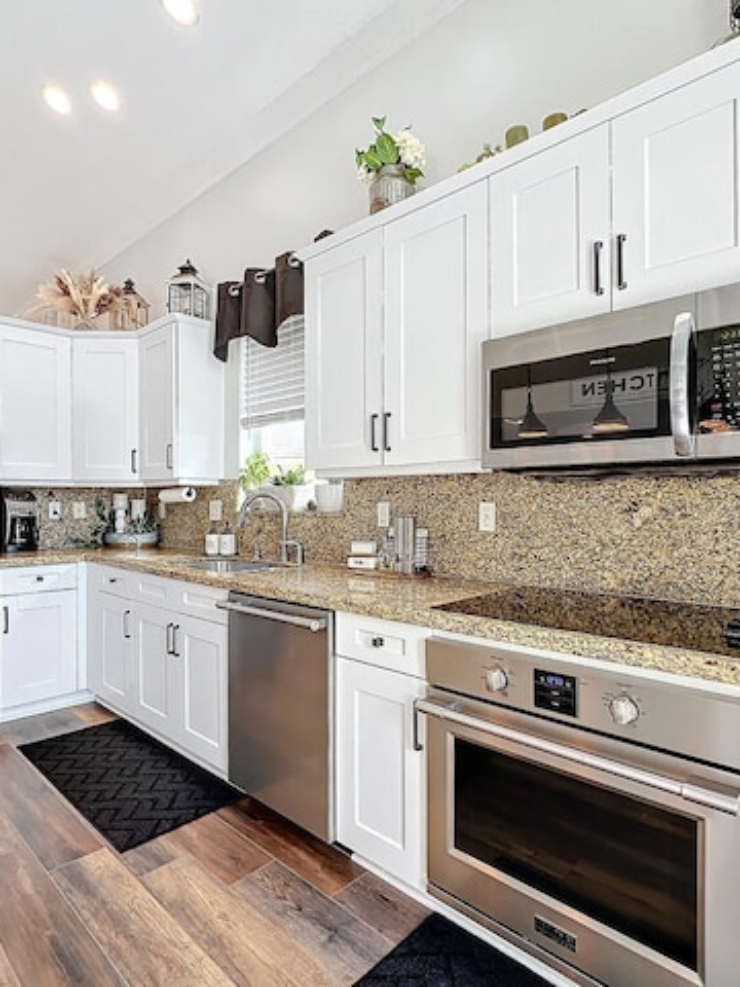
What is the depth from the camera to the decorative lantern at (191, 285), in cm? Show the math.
Edge pixels: (188, 259), (189, 316)
True size parallel to the image plane ≈ 35.2 cm
Size in pixels = sqrt((189 - 188)^2 + (316 - 259)^2) = 57 px
Focal length ≈ 590 px
Depth = focal length * true size / size in pixels = 590 * 35.2 / 57 = 364.4 cm
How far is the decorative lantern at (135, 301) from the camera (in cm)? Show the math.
Edge pixels: (132, 279), (136, 329)
True size parallel to the image plane ≈ 34.4 cm
Size in pixels = sqrt((136 - 132)^2 + (329 - 279)^2) = 50 px
Depth = focal length * true size / size in pixels = 590 * 34.4 / 50 = 405.9 cm
